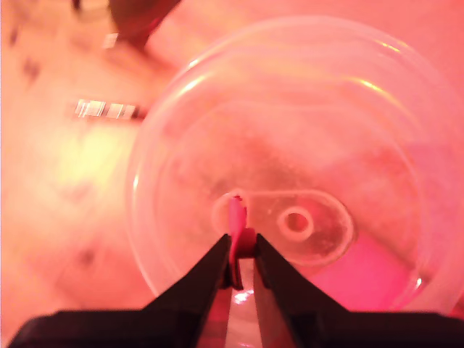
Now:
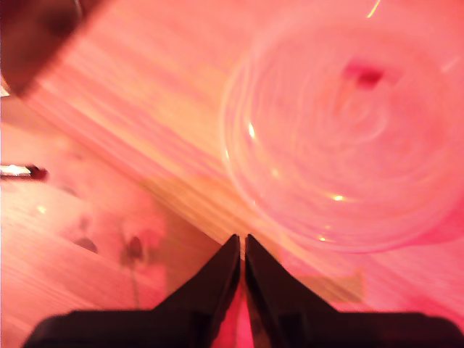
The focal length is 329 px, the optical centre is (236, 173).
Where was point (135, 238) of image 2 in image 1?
[221, 180]
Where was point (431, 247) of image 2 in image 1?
out of view
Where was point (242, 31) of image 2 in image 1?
out of view
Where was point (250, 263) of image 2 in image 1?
on the gripper
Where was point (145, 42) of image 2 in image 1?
out of view
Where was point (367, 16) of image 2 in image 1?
out of view
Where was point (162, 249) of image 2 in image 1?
hidden
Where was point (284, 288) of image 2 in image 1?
on the gripper
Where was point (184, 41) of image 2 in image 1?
out of view
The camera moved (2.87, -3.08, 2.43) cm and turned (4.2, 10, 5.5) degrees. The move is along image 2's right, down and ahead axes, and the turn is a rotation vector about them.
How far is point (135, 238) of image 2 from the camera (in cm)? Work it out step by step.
Same point in image 1: (221, 180)
Lens distortion: small
With the camera's turn undone = (221, 180) rotated by (-4.2, -10, -5.5) degrees = (164, 209)
Parallax in x = 164 − 135 = 29 px
Pixels from centre = 164 − 236 = -72 px
Depth = (focal length × move right − pixels from centre × move ahead) ÷ parallax = (329 × 2.87 − (-72) × 2.43) ÷ 29 = (944.23 − (-174.96)) ÷ 29 = 1119.19 ÷ 29 = 38.6 cm
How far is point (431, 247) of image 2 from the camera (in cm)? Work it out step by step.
Same point in image 1: out of view, so can't triangulate
Estimated depth ≈ 22.8 cm
